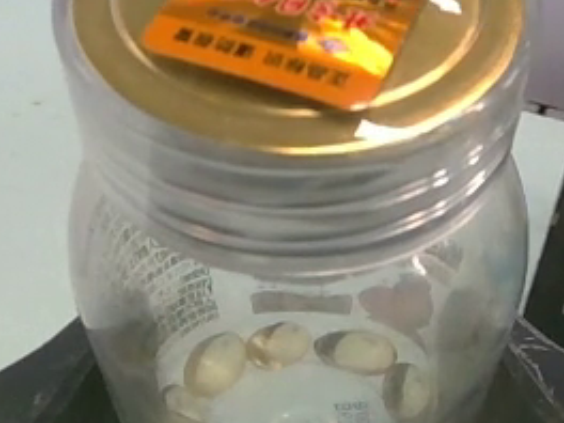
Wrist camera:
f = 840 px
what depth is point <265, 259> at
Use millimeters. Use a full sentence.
The distance between the lens and point <265, 259> is 78mm.

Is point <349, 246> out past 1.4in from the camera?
Yes

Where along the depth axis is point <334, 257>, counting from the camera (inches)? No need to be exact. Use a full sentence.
The range from the camera to point <334, 257> is 3in.

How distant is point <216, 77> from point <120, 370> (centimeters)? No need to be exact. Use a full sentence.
The straight-line distance between point <120, 370> and point <216, 77> is 4cm.

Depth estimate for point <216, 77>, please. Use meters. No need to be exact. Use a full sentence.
The camera sees point <216, 77> at a depth of 0.07m.

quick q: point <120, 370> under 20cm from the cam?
Yes

